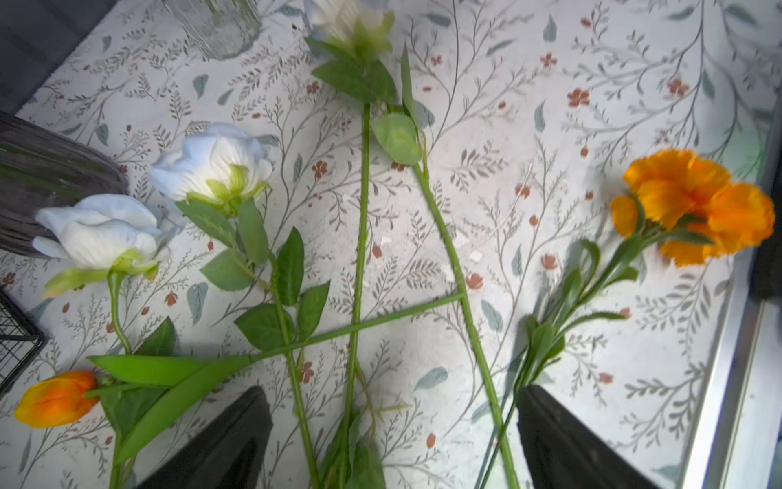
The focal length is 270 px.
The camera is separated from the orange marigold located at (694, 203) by 16.6 cm.
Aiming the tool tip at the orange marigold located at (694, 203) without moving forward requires 18.4 cm right and 3.4 cm up.
